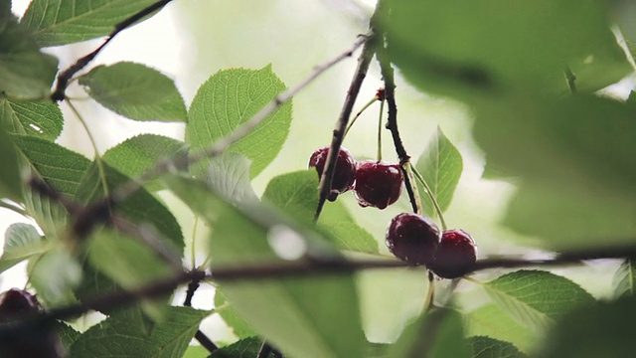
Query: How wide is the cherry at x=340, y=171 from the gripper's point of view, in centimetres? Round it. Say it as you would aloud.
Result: Two centimetres.
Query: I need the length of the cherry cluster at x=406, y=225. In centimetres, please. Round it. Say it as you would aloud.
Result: Eight centimetres.
